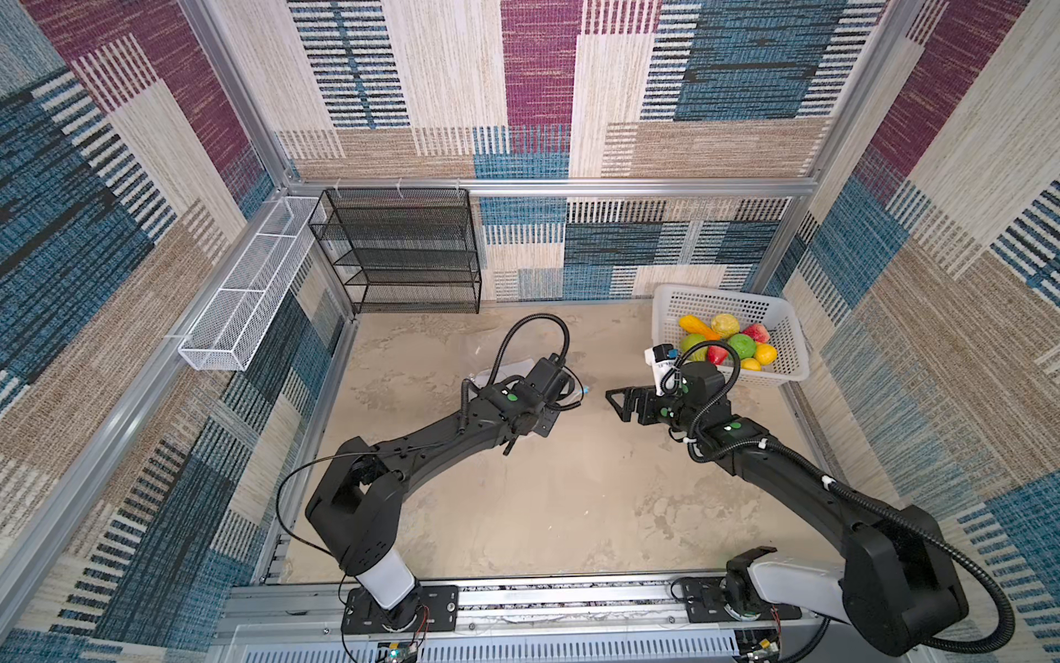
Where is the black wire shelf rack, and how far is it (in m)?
(394, 250), 1.115 m
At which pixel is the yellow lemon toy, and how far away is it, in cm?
(765, 353), 104.2 cm
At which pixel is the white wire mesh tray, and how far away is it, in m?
(231, 330), 0.719 m
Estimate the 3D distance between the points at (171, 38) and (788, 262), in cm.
133.4
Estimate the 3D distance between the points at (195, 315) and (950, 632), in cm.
134.1
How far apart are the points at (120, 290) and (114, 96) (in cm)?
26.4
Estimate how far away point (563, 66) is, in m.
0.779
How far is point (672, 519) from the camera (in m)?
0.849
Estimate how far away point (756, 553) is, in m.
0.672
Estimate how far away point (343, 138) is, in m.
0.880
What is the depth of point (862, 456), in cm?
85.4
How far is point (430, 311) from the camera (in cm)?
122.5
